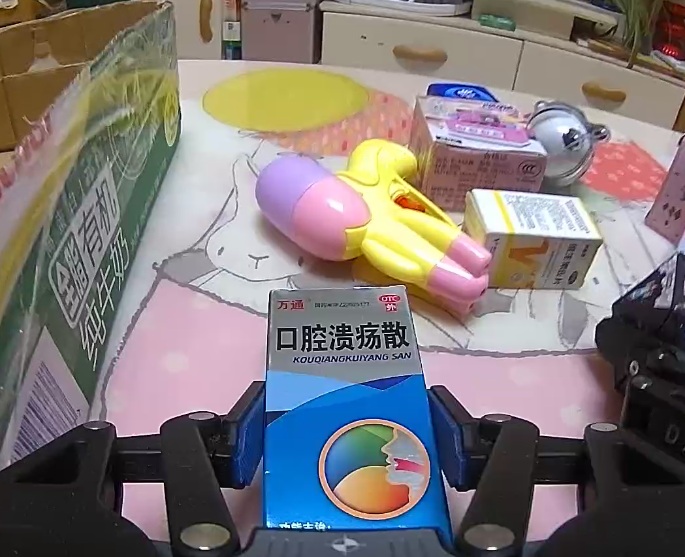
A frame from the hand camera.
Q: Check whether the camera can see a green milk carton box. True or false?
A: True
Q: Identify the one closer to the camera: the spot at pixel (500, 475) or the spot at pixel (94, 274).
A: The spot at pixel (500, 475)
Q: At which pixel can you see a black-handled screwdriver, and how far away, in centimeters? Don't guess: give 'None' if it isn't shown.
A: None
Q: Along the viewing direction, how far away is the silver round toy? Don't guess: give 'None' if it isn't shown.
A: 26.0cm
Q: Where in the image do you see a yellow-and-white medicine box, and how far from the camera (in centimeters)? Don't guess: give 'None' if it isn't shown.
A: (534, 240), 20.9cm
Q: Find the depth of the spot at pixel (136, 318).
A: 21.0cm
